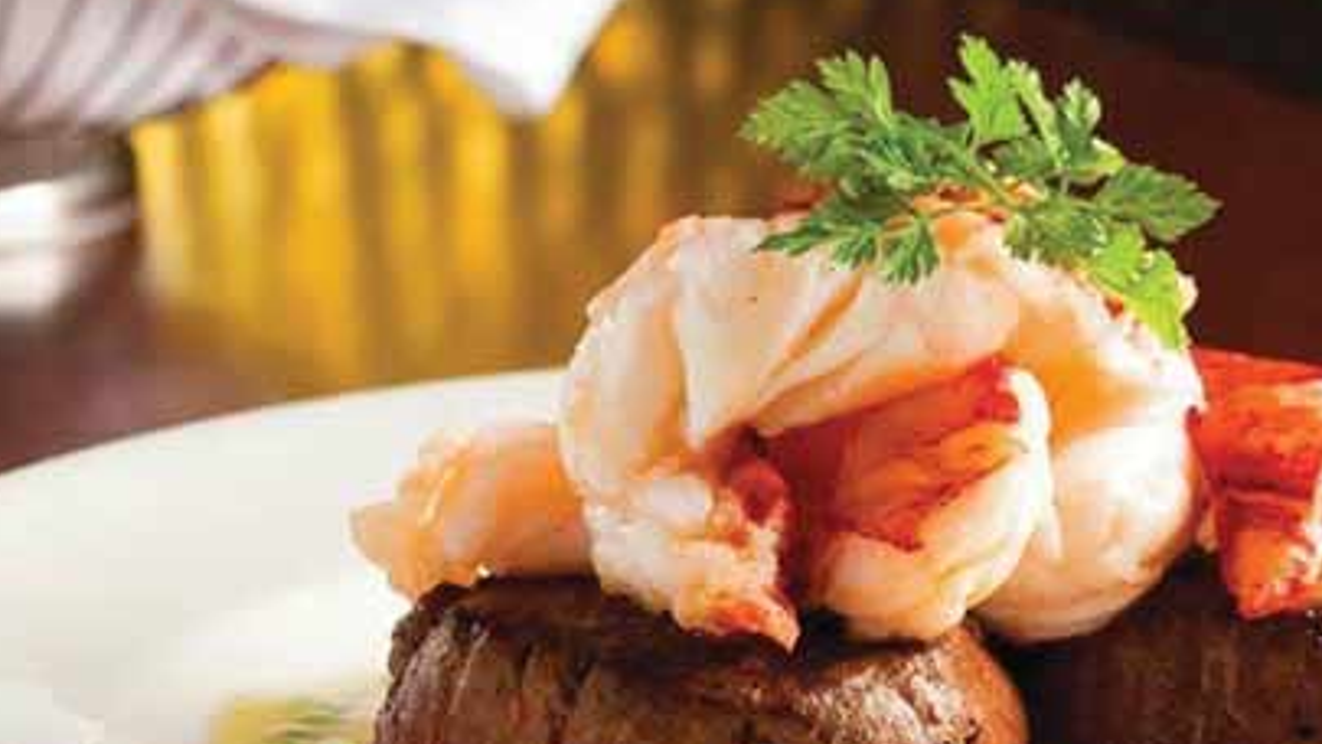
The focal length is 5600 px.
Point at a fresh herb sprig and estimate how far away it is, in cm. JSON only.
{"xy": [980, 174], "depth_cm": 67.5}
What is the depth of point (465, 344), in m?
0.978
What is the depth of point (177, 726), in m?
0.713
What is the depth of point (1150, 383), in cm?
68.0
